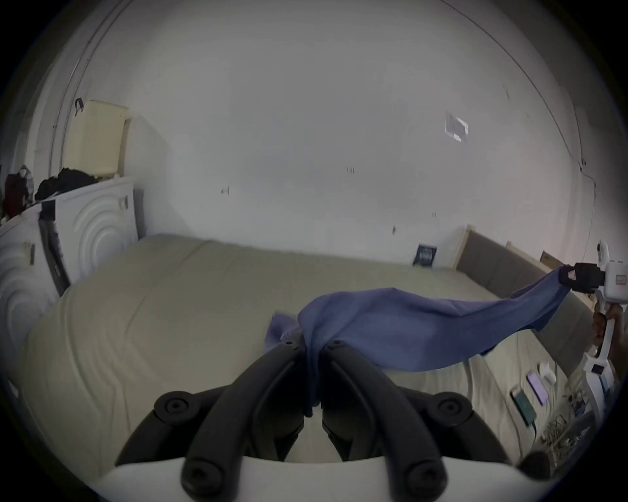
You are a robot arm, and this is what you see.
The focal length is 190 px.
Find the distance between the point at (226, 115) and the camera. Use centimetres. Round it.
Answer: 74 centimeters
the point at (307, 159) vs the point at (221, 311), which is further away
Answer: the point at (307, 159)
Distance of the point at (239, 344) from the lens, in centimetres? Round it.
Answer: 38 centimeters
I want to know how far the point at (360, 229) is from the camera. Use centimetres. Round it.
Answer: 103 centimeters
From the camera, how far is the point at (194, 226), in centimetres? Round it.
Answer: 97 centimeters
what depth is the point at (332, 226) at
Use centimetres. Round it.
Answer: 102 centimeters
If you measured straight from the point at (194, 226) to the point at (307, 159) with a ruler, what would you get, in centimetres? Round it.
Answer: 77 centimeters
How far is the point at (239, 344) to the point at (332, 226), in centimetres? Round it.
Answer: 78 centimeters
